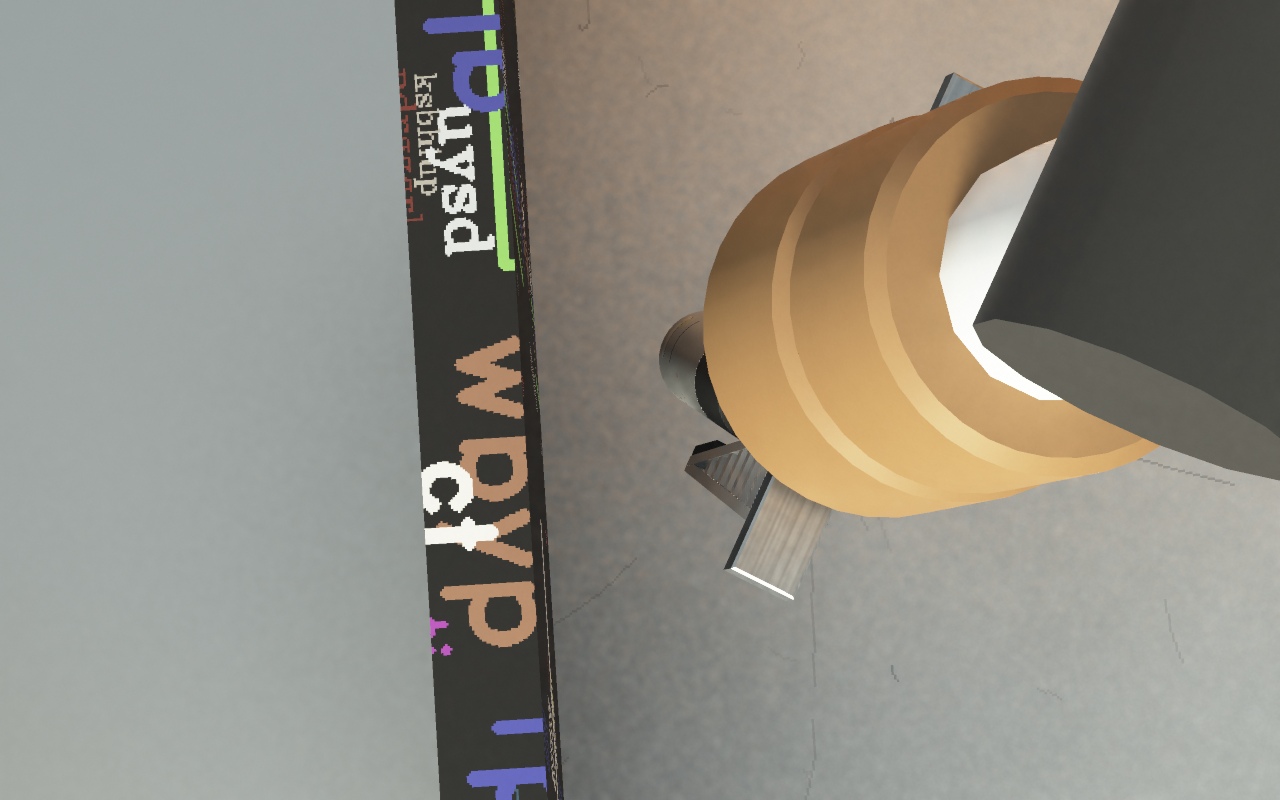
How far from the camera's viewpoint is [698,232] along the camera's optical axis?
1.170 m

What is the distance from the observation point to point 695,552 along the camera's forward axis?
1.157 m

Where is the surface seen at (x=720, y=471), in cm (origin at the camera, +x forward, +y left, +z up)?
(95.0, -1.6, -1.4)

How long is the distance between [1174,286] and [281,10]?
4.631 feet

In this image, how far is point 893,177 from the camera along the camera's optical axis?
31.42 inches

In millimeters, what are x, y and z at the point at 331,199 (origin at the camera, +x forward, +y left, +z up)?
(2075, 135, 88)

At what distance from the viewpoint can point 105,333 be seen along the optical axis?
2.065 meters

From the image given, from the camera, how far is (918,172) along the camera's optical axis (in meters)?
0.797

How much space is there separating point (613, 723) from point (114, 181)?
968 mm

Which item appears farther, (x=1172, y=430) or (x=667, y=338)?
(x=667, y=338)

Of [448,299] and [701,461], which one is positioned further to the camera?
[701,461]

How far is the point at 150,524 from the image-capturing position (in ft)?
6.731

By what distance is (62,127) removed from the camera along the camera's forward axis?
2080 millimetres

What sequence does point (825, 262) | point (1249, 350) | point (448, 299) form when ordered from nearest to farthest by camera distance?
point (1249, 350)
point (825, 262)
point (448, 299)

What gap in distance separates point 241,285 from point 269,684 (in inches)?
6.92

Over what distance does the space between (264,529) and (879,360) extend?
4.170 feet

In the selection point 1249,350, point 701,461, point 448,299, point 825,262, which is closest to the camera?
point 1249,350

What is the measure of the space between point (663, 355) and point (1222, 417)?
31.1 cm

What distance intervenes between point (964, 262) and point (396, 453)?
128.2 cm

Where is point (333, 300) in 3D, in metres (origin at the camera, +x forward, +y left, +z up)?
(2.067, 0.134, 0.044)

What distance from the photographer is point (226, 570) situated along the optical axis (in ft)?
6.720

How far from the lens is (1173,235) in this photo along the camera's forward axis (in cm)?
70.7

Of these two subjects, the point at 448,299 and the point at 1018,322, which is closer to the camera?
the point at 1018,322
